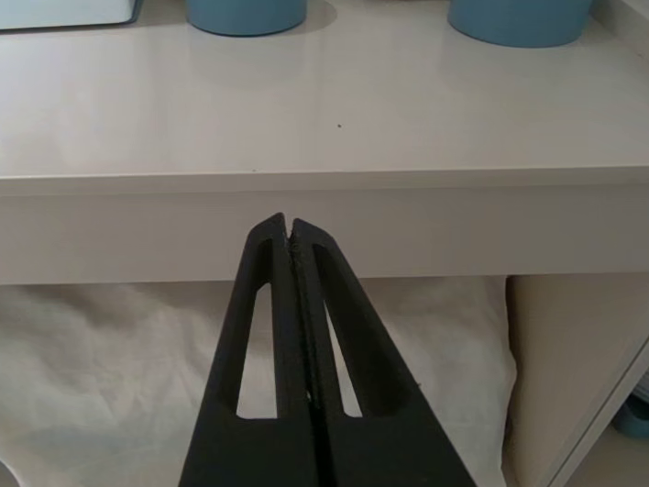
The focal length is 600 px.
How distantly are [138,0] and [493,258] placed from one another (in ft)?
1.411

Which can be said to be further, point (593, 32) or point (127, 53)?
point (593, 32)

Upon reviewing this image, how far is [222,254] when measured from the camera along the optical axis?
432 mm

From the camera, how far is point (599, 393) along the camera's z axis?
2.027 ft

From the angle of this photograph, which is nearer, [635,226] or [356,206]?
[356,206]

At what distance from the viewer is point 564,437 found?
0.675 m

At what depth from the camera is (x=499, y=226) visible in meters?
0.444

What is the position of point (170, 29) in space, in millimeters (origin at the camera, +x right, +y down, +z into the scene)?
(-147, -204, 561)

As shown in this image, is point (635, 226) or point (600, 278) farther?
point (600, 278)

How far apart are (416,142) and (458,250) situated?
87mm

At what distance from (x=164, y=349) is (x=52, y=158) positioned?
0.323 m

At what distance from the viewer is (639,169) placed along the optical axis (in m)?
0.422

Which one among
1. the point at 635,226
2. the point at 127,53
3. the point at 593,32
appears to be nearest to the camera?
the point at 635,226

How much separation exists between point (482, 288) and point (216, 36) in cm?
42.2

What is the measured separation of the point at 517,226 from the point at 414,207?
7.9 cm

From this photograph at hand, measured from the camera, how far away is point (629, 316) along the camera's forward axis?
22.11 inches

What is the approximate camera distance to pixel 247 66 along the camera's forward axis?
50.8 cm

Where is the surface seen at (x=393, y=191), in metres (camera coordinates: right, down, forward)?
(0.045, -0.035, 0.410)

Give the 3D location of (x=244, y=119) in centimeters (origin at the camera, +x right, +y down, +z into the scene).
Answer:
(-5.9, -9.1, 44.0)

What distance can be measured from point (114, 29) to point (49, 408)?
438 millimetres

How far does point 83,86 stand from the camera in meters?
0.470

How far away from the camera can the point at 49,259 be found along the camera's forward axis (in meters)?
0.417

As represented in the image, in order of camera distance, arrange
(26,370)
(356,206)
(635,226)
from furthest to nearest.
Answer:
1. (26,370)
2. (635,226)
3. (356,206)
